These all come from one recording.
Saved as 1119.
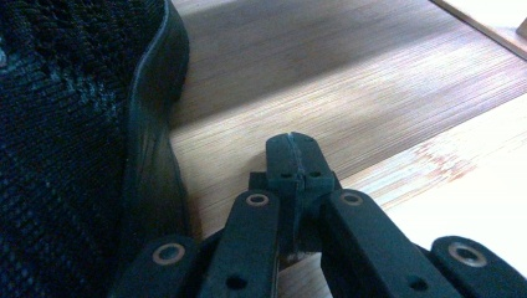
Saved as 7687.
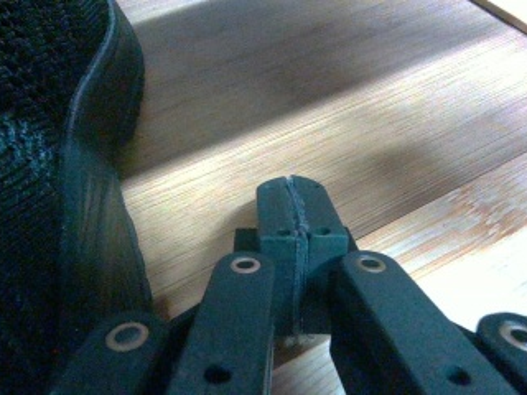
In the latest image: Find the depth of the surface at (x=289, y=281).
about 0.077 meters
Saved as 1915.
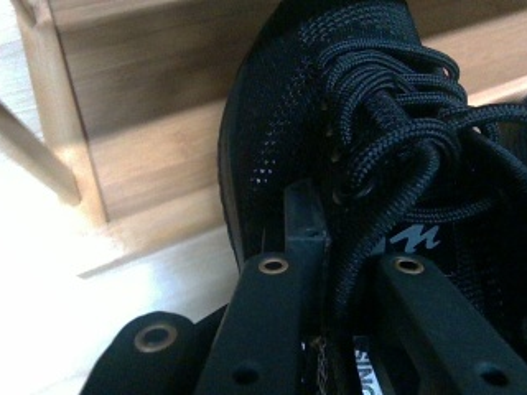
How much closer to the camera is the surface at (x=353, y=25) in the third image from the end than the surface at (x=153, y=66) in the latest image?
0.067 meters
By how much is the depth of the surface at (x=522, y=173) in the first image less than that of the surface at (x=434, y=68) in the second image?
0.041 meters
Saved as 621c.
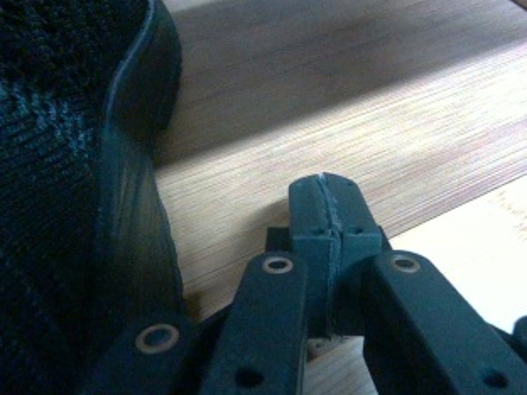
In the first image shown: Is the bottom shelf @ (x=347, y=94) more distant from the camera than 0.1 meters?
yes
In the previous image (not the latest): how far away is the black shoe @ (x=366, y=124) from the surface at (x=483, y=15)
about 0.257 meters
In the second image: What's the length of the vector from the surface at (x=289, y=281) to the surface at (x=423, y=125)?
about 0.093 meters
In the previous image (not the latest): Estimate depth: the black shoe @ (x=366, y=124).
about 0.092 meters
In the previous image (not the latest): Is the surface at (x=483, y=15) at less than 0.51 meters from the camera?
yes
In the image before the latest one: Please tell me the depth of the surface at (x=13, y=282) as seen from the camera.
about 0.182 meters
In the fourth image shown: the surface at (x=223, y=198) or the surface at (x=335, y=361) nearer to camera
the surface at (x=335, y=361)
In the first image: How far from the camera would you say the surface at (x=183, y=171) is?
about 0.119 meters
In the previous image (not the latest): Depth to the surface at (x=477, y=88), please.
about 0.236 meters
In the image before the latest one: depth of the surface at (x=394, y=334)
about 0.069 meters
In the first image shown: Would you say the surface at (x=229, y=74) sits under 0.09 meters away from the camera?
no
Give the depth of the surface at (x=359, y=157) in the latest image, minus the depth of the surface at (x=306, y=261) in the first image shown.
0.040 meters
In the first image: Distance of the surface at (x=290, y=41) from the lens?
about 0.163 meters
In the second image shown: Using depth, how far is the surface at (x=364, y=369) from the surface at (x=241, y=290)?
about 0.025 meters
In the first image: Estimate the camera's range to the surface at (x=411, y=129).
about 0.125 meters
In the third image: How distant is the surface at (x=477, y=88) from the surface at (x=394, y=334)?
about 0.231 meters
